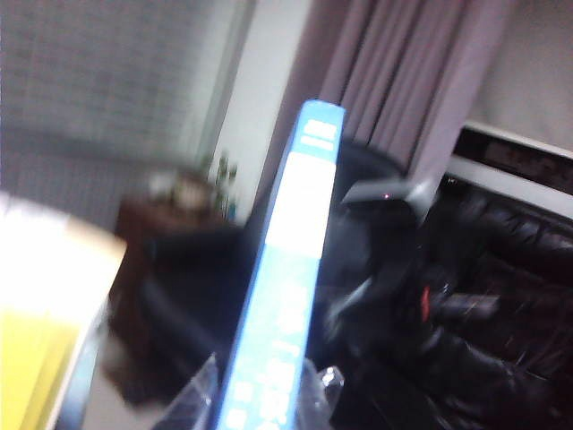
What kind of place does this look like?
It looks like an indoor room with curtains and a dark chair.
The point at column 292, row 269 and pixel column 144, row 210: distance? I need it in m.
They're about 1.73 meters apart.
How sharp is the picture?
Quite blurry, with some overexposed areas.
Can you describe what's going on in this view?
A slim blue and white object with pale markings stands upright in the foreground, with clear gripper-like tips near its lower end. A bright white and yellow object is partly visible at the left edge. Behind them are a dark chair, purplish curtains and a shiny black surface, all out of focus.
